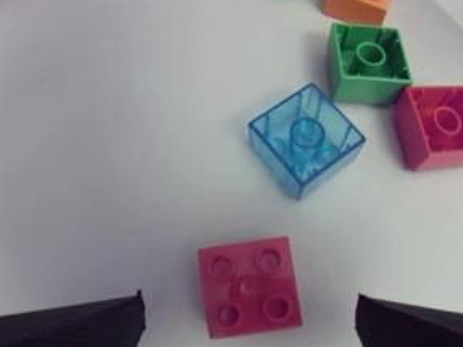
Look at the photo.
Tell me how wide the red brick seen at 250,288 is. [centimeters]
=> That'd be about 3.2 cm.
